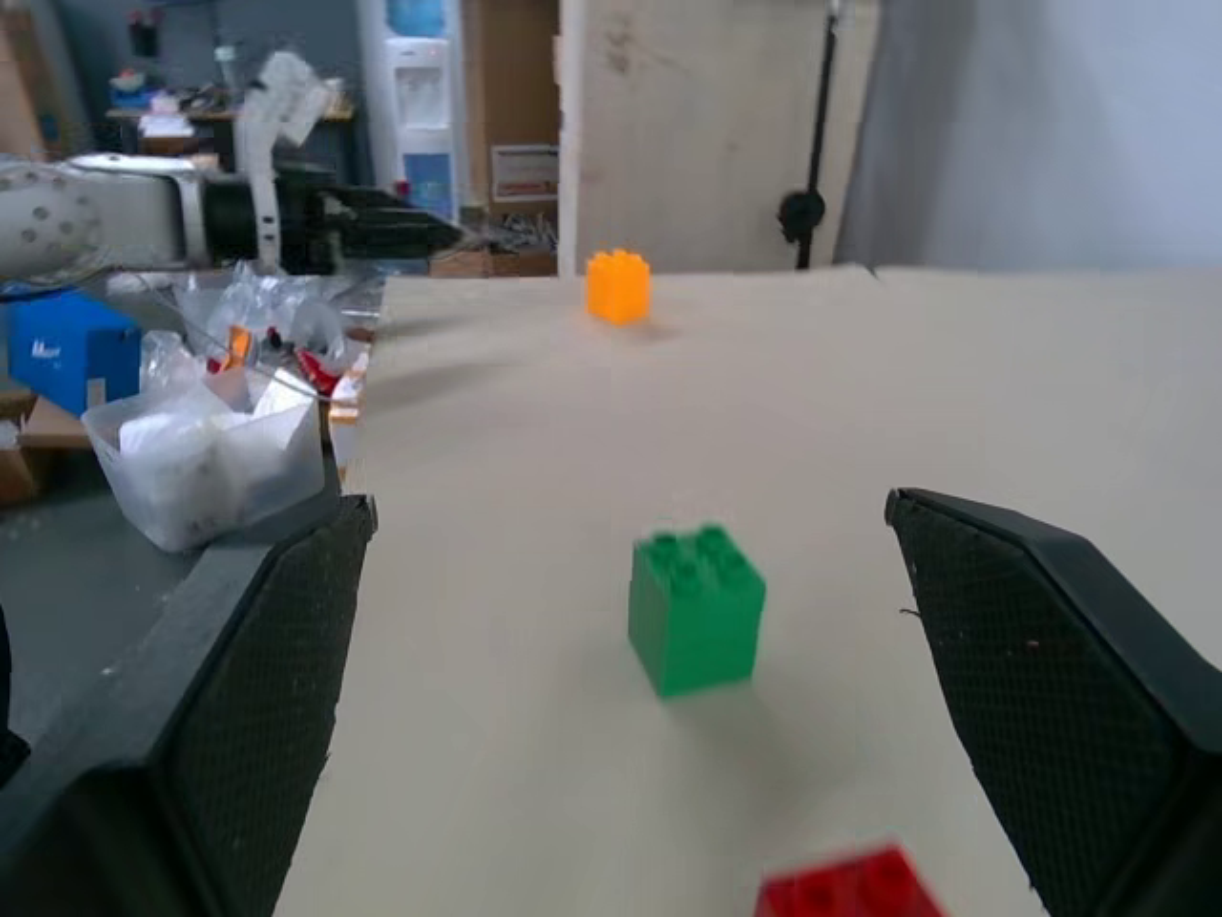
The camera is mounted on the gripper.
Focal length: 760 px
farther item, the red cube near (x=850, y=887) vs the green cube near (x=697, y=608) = green cube
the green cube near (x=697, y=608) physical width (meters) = 0.045
